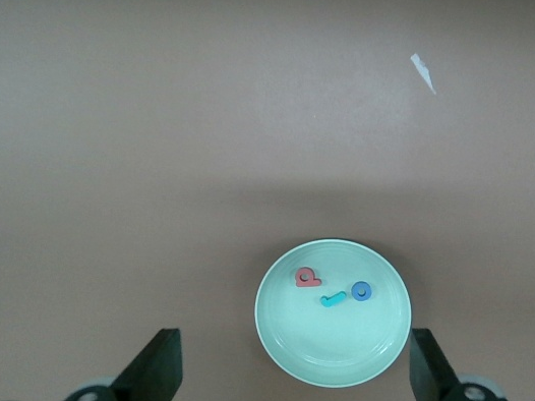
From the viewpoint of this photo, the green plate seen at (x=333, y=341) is 52.6 centimetres away.
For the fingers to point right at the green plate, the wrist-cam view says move down.
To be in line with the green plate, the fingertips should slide 2.5 centimetres right.
